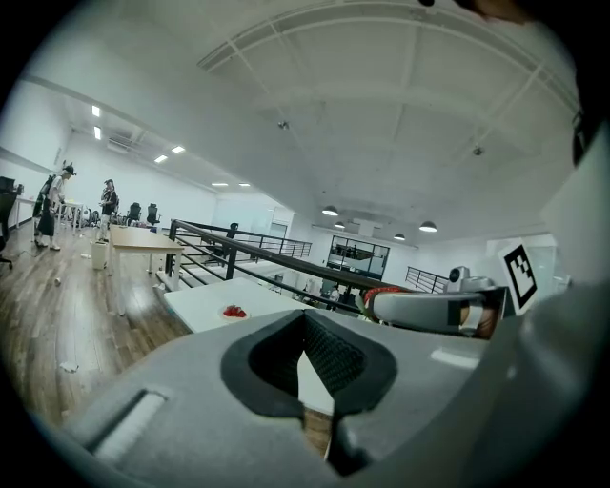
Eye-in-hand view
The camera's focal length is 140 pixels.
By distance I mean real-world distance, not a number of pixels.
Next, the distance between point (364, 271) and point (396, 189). 4.84 m
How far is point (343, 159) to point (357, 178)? 1.01 m
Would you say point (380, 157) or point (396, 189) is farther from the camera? point (396, 189)
